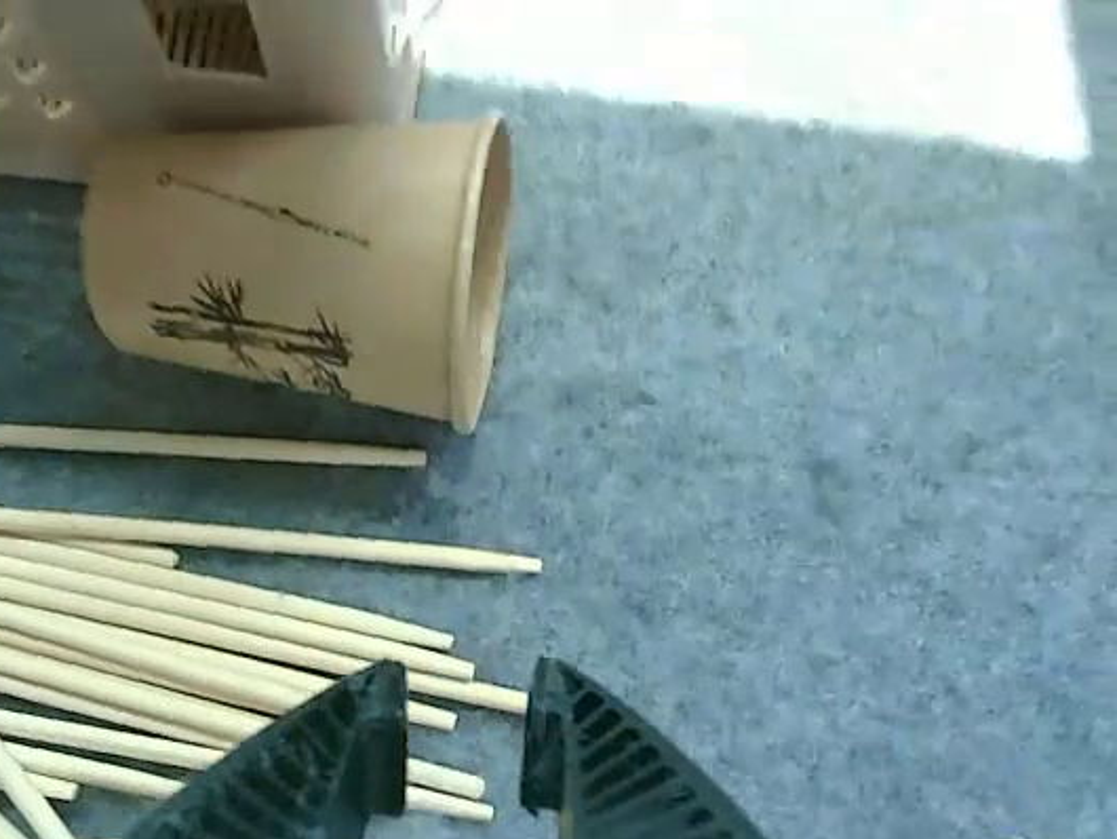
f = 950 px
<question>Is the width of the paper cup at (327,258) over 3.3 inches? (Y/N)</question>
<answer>N</answer>
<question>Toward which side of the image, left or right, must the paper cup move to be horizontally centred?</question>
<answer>right</answer>
